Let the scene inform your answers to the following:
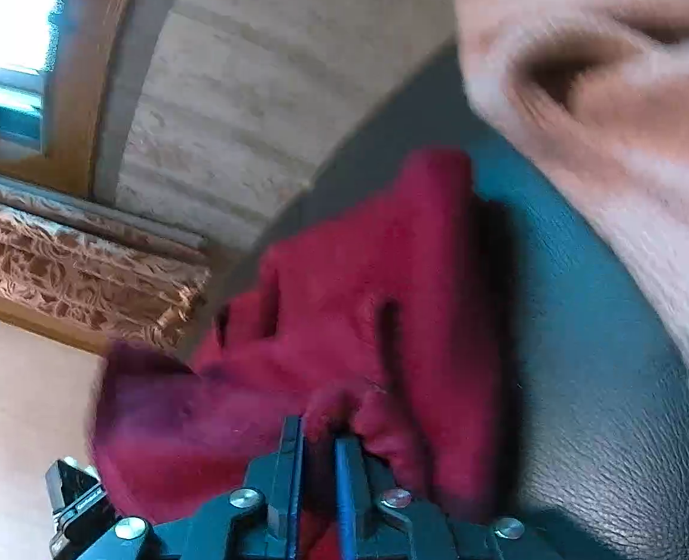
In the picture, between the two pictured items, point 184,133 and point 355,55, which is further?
point 184,133

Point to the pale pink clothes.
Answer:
(646, 149)

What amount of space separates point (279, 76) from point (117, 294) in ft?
1.813

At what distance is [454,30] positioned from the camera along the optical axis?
15.72 inches

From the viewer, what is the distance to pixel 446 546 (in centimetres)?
5.7

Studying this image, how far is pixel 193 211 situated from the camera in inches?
27.48

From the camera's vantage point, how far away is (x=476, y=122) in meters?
0.164

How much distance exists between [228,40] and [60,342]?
1745 mm

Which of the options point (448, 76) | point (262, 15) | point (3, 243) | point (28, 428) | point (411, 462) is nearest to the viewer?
point (411, 462)

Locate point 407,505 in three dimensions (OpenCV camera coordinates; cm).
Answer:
(1.5, 5.0, 7.1)

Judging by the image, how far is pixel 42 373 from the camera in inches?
51.84

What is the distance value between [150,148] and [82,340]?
139.5 centimetres

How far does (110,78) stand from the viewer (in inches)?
17.36

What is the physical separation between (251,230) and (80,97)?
1.447ft

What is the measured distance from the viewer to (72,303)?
68.3 cm

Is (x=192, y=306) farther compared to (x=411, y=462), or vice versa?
(x=192, y=306)

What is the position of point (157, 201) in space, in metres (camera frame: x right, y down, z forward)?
(-0.371, -0.168, 0.666)

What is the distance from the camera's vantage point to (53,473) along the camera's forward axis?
0.274m
